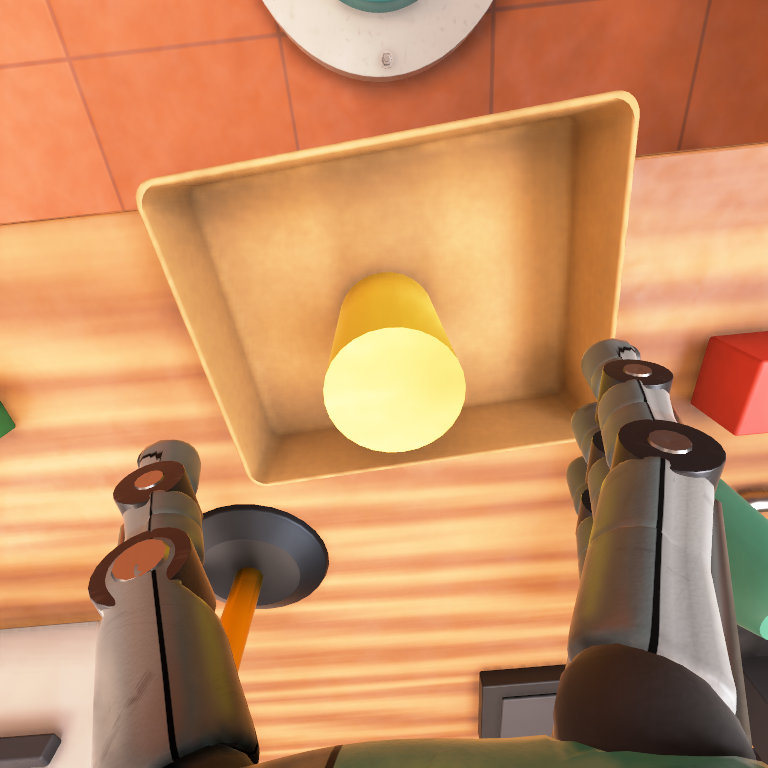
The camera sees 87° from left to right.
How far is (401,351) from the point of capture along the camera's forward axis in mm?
151

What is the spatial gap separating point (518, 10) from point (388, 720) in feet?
3.742

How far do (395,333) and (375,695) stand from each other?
0.464 metres

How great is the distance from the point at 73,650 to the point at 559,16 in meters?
1.161

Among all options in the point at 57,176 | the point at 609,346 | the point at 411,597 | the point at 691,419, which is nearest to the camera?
the point at 609,346

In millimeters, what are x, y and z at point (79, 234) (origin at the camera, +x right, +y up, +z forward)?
(-164, 81, 219)

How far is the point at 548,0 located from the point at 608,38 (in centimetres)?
13.6

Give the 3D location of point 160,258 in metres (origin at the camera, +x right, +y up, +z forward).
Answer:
(-0.095, 0.054, 0.173)

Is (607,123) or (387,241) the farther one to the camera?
(387,241)

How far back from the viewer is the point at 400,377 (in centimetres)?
15.6

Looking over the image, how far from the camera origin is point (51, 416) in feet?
0.886

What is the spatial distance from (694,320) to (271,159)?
0.258 metres

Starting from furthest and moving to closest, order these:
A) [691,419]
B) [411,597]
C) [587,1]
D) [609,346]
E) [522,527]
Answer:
[587,1], [411,597], [522,527], [691,419], [609,346]

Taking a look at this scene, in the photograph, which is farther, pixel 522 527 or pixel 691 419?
pixel 522 527

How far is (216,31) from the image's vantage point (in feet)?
2.463

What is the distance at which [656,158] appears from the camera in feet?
0.685

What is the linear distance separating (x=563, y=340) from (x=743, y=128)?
1.010m

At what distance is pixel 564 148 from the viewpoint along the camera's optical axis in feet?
0.665

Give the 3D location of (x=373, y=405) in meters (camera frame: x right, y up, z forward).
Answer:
(-0.004, -0.009, 0.161)

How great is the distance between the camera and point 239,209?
212 mm

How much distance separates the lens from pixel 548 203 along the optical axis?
0.704 feet

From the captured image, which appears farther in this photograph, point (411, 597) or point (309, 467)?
point (411, 597)

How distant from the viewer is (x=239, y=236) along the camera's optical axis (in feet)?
0.716
